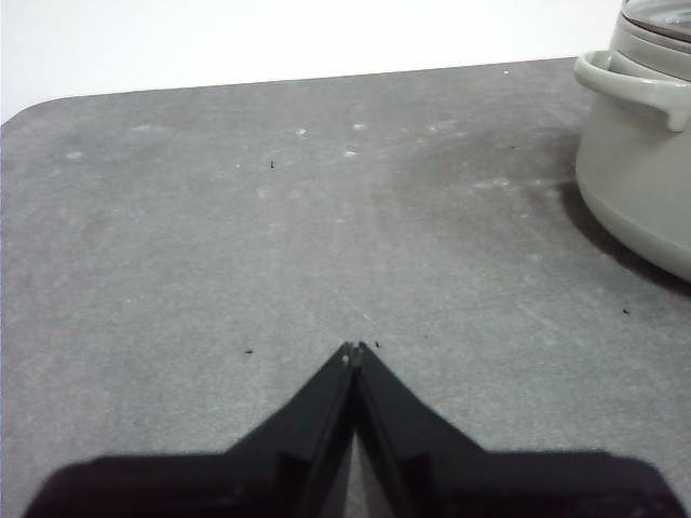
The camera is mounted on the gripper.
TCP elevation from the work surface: 10.4 cm
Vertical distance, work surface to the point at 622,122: 8.8 cm
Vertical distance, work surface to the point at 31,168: 0.0 cm
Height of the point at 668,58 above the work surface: 12.7 cm
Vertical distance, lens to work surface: 20.1 cm
